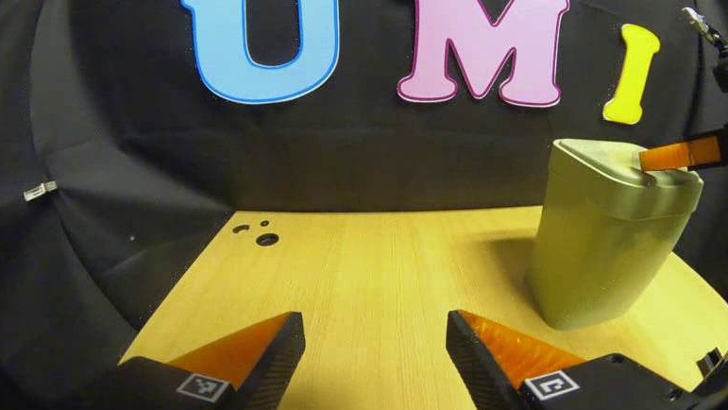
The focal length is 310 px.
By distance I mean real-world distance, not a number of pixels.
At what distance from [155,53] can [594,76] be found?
35.57 inches

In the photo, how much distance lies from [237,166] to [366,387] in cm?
53.9

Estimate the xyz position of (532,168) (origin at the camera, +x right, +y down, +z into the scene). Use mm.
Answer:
(391, -90, 622)

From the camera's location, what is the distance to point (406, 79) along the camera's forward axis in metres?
0.490

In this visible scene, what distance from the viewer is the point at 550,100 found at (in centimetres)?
50.2

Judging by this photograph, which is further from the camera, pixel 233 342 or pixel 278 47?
pixel 278 47

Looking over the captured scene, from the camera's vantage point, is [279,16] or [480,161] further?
[480,161]

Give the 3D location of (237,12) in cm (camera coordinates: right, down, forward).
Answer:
(-22.1, -36.8, 38.6)

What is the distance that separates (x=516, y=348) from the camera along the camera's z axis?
101mm

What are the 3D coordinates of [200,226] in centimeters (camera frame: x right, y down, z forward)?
(-43.2, 7.0, 71.8)

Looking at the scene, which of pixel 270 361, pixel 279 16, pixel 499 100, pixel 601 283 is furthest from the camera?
pixel 499 100

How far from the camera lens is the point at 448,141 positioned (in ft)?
1.908

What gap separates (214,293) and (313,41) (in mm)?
533

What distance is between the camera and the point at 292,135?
566 millimetres

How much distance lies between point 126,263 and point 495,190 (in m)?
0.974

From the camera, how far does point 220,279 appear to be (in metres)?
0.527

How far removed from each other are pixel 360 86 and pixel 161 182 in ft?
1.730

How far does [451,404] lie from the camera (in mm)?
289

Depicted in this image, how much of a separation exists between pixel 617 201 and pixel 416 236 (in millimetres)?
446

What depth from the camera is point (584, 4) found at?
360 mm

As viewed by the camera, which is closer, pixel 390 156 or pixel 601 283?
pixel 601 283

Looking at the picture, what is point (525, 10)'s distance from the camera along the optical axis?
39.2cm

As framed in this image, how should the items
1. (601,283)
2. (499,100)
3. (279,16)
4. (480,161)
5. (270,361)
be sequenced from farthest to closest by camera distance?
(480,161) → (499,100) → (279,16) → (601,283) → (270,361)
